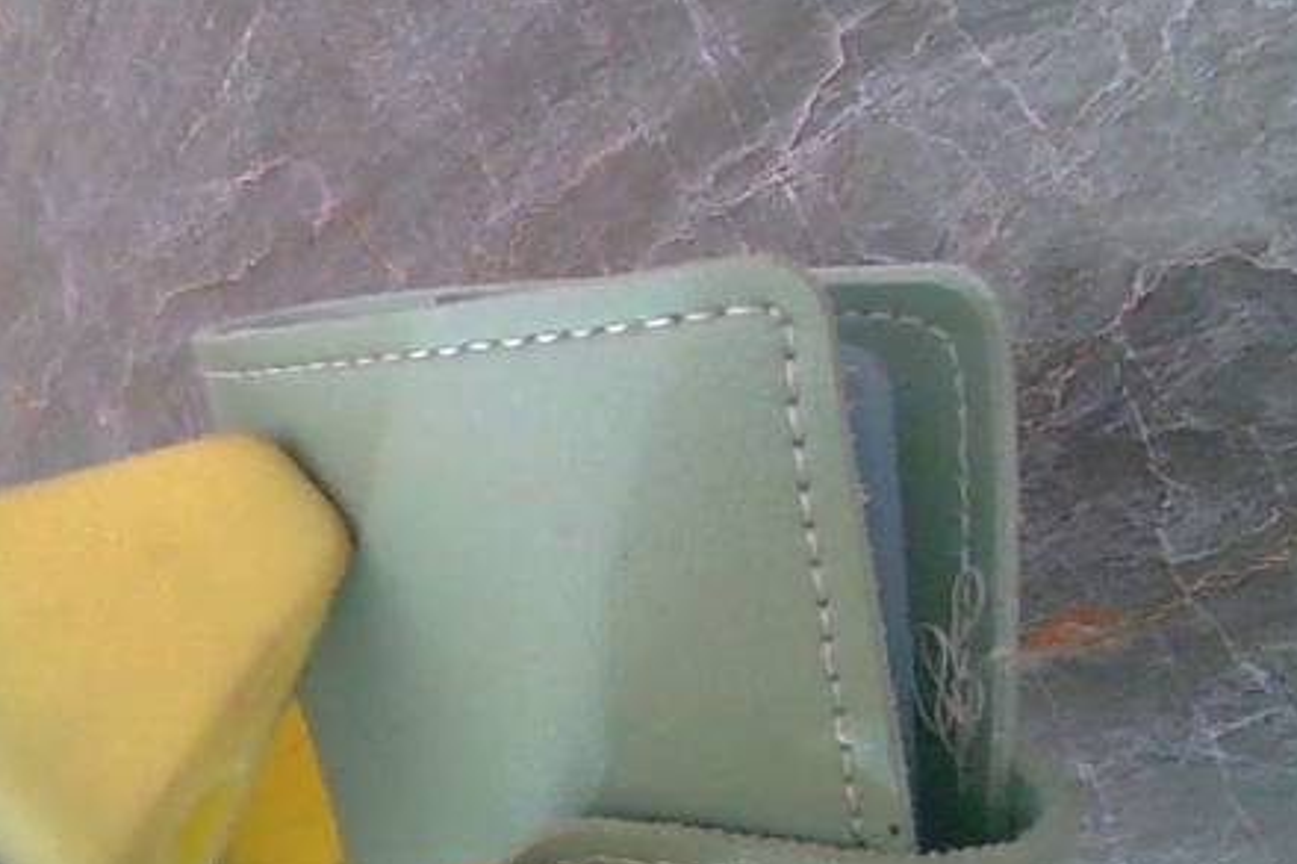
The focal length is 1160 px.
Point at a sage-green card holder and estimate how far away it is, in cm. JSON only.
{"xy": [605, 664], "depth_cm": 9.2}
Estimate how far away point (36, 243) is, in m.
0.41
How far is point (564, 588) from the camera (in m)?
0.09
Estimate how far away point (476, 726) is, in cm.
10.1
